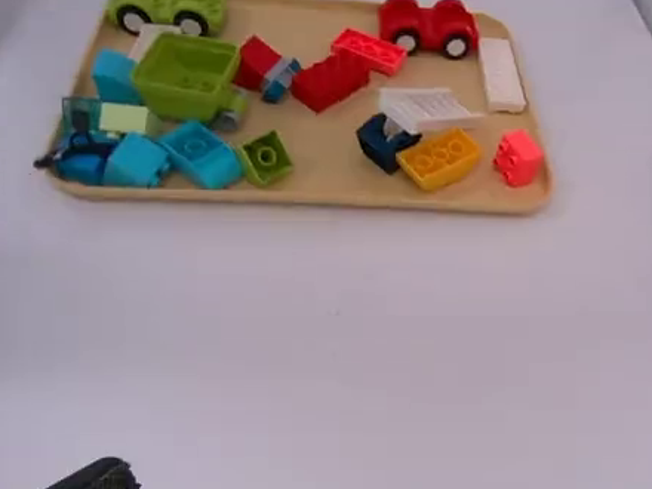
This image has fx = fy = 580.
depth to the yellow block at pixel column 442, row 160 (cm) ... 45
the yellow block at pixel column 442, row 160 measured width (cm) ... 4
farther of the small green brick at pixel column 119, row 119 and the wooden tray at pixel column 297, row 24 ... wooden tray
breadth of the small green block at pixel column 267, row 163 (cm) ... 4
